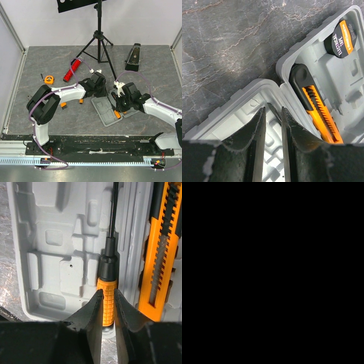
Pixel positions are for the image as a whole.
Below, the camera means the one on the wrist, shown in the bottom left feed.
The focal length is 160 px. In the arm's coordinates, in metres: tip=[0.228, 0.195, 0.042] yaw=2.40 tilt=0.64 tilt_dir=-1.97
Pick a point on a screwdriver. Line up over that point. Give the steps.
Screwdriver: pixel (108, 305)
Going straight down, the gripper lands at: (115, 282)
Gap right in the image ≈ -0.002 m
Gap up in the image ≈ -0.018 m
Image right, in the arm's axes = (cos(yaw), sin(yaw)) = (cos(2.40), sin(2.40)) = (-0.737, 0.675)
Image up, in the arm's axes = (-sin(yaw), cos(yaw)) = (-0.675, -0.737)
Move = gap right × image right + gap up × image up = -0.002 × (-0.737, 0.675) + (-0.018) × (-0.675, -0.737) = (0.014, 0.012) m
Target = tip + move = (0.228, 0.195) + (0.014, 0.012) = (0.242, 0.207) m
Distance to move = √(0.014² + 0.012²) = 0.018 m
Lined up to begin with (within 0.02 m)? 0.018 < 0.02, so yes
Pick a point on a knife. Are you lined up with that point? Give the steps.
Knife: pixel (162, 250)
Going straight down, the gripper lands at: (115, 282)
Gap right in the image ≈ 0.045 m
Gap up in the image ≈ 0.038 m
Image right, in the arm's axes = (cos(yaw), sin(yaw)) = (cos(2.40), sin(2.40)) = (-0.737, 0.675)
Image up, in the arm's axes = (-sin(yaw), cos(yaw)) = (-0.675, -0.737)
Move = gap right × image right + gap up × image up = 0.045 × (-0.737, 0.675) + 0.038 × (-0.675, -0.737) = (-0.059, 0.002) m
Target = tip + move = (0.228, 0.195) + (-0.059, 0.002) = (0.169, 0.197) m
Distance to move = √((-0.059)² + 0.002²) = 0.059 m
Lined up (within 0.02 m)? 0.059 ≥ 0.02, so no
